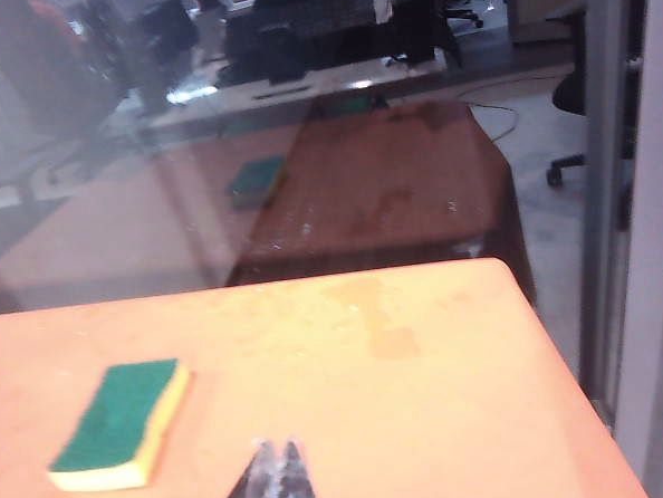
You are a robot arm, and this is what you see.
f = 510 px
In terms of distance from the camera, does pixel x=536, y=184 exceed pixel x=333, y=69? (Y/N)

Y

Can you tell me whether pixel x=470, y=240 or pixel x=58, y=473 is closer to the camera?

pixel x=58, y=473

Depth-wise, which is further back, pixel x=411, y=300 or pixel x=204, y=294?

pixel x=204, y=294

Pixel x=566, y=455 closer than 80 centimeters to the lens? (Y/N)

Y

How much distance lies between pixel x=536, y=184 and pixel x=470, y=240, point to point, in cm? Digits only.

165.9

